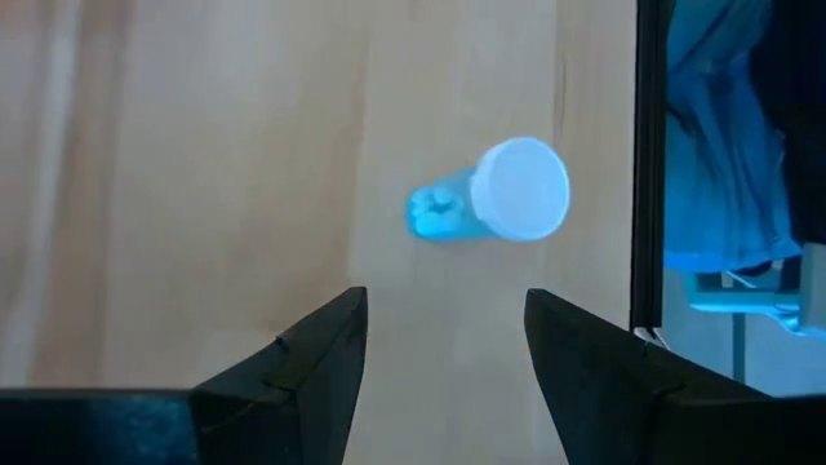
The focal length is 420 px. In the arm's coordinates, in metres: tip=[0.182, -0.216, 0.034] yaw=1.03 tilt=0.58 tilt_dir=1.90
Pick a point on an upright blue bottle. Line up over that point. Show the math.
Upright blue bottle: at (497, 200)
Going straight down, the gripper lands at: (387, 296)
Gap right in the picture ≈ 0.009 m
Gap up in the picture ≈ 0.028 m
Picture right, in the arm's axes = (cos(yaw), sin(yaw)) = (cos(1.03), sin(1.03)) = (0.515, 0.857)
Picture up, in the arm's axes = (-sin(yaw), cos(yaw)) = (-0.857, 0.515)
Move = gap right * picture right + gap up * picture up = 0.009 * (0.515, 0.857) + 0.028 * (-0.857, 0.515) = (-0.019, 0.022) m
Goal = tip + move = (0.182, -0.216) + (-0.019, 0.022) = (0.163, -0.194) m
Length of the move = sqrt((-0.019)^2 + 0.022^2) = 0.029 m
Lined up to begin with (within 0.02 m)? 0.029 >= 0.02, so no
